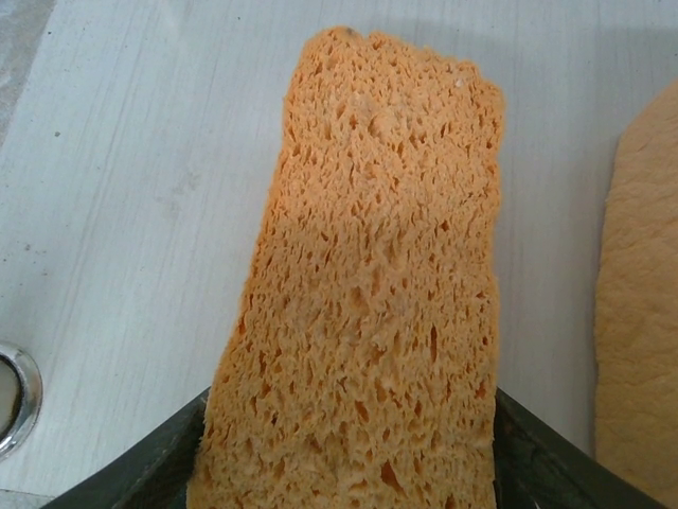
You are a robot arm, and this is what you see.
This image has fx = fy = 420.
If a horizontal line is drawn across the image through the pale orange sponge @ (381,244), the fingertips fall below it.
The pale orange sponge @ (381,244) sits 4.0 centimeters from the gripper's fingertips.
